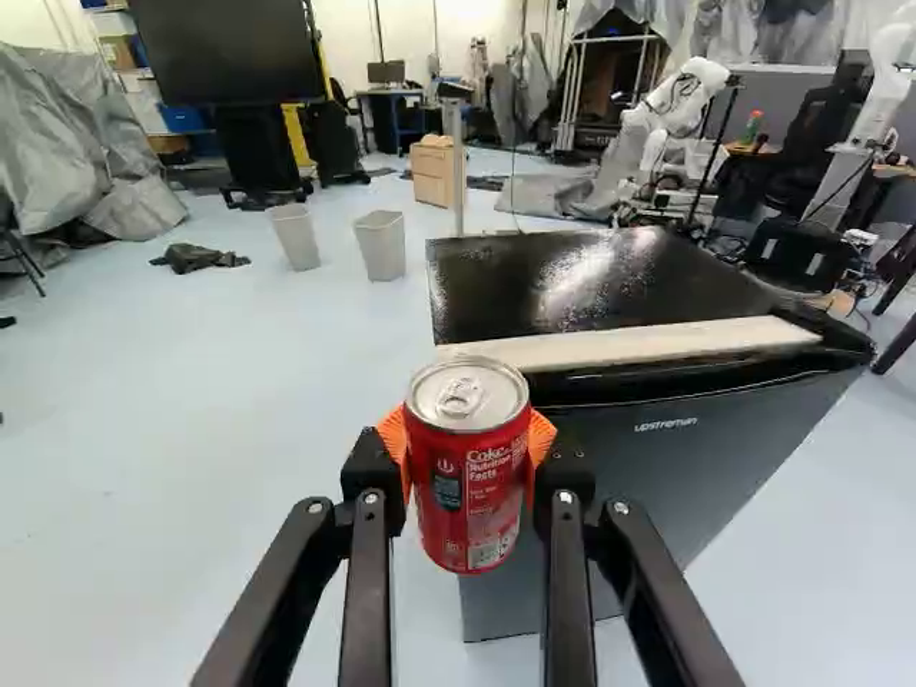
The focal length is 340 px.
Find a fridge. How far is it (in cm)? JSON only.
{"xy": [684, 414], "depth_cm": 35.9}
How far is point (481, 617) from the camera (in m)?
0.686
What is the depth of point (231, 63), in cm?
281.8
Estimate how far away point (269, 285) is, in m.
2.241
